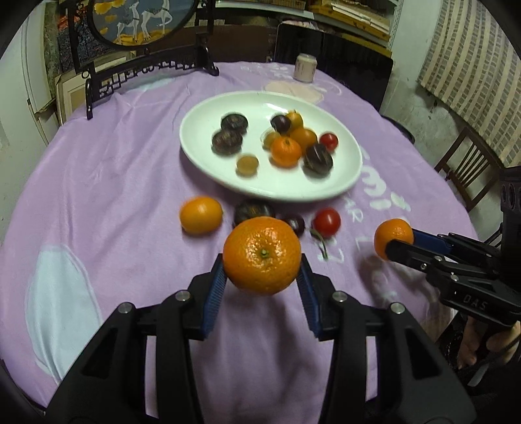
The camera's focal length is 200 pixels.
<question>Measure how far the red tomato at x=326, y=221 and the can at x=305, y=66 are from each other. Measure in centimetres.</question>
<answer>About 52.9 cm, straight-line.</answer>
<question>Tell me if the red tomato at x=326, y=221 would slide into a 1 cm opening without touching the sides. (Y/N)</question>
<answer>N</answer>
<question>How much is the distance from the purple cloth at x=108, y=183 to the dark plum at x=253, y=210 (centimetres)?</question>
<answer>Around 19.3 cm.</answer>
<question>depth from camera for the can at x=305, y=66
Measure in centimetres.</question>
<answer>48.2 cm from the camera.</answer>
